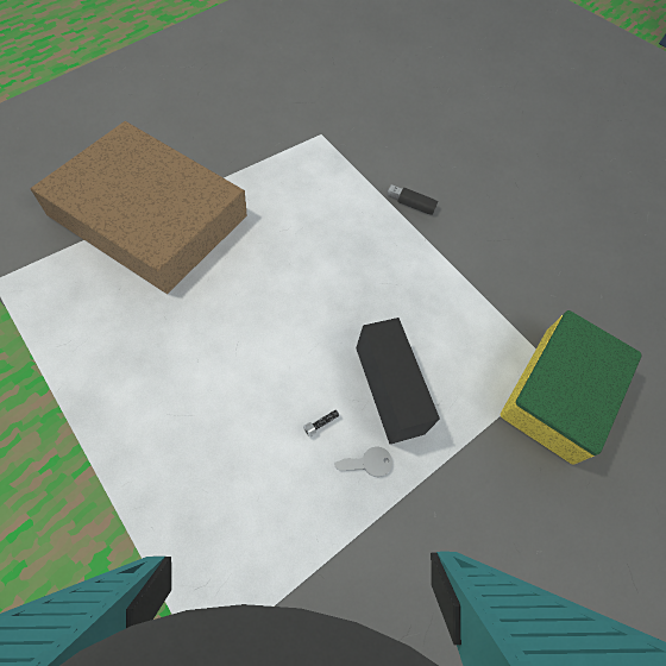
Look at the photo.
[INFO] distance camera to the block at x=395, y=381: 32.4 cm
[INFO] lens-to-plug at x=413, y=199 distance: 44.1 cm
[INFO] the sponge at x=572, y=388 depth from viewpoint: 33.8 cm
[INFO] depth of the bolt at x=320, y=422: 33.6 cm
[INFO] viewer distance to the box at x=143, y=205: 37.9 cm
